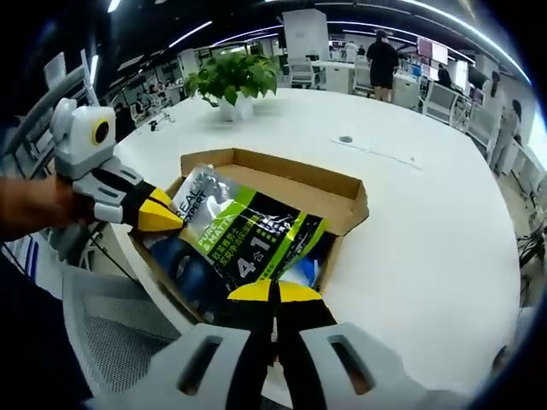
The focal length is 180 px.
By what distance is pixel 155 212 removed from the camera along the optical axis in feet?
0.473

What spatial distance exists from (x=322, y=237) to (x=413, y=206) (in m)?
0.252

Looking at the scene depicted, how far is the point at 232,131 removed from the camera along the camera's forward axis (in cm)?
62.0

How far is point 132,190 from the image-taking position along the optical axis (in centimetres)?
14.4

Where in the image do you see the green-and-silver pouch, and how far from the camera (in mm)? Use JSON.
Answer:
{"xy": [244, 235], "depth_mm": 147}

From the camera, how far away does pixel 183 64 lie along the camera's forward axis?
4447mm

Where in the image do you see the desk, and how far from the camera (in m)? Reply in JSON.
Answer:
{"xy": [427, 231], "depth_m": 0.250}

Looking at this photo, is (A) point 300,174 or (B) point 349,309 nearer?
(B) point 349,309

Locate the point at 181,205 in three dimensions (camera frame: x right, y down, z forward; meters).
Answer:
(-0.100, 0.004, 0.178)

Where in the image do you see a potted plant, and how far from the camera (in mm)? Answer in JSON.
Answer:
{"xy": [231, 80], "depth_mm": 529}

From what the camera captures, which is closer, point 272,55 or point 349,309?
point 349,309

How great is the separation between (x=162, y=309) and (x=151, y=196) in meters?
0.209

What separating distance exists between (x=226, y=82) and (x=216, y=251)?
621mm

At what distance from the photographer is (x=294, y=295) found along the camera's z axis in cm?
8.6

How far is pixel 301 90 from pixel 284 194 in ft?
3.031

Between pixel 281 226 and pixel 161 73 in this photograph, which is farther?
pixel 161 73

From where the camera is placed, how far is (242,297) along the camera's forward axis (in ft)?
0.277

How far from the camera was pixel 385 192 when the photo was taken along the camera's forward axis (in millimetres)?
330

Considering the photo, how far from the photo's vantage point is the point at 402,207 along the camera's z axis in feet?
0.974

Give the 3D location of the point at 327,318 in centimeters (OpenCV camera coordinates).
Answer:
(2.3, 4.9, 6.3)
